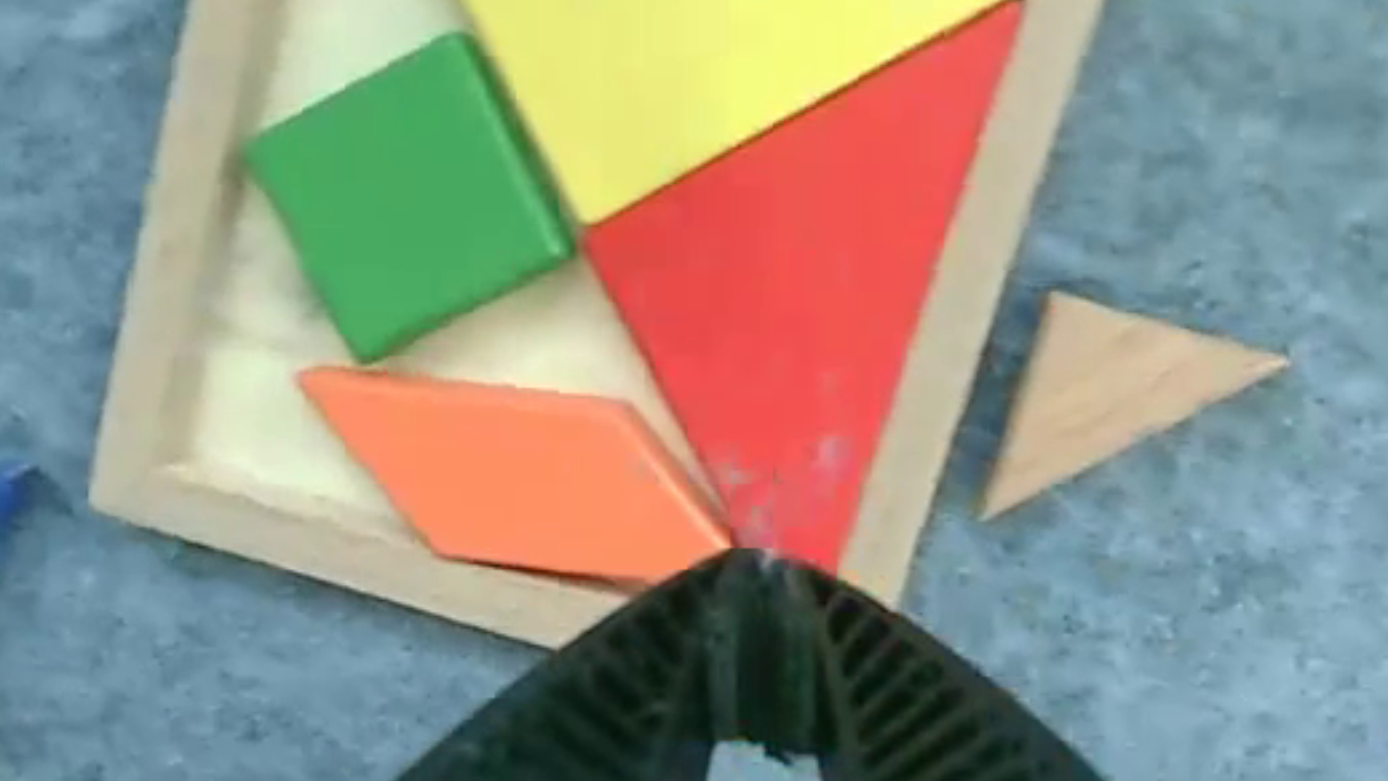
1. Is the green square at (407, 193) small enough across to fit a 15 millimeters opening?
No.
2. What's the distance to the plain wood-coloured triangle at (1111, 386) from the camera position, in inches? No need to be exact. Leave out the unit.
7
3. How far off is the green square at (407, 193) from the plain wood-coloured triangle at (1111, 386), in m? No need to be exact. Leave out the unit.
0.10
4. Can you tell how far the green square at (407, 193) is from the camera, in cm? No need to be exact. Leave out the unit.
17
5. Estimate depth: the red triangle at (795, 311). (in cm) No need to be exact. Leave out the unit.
17
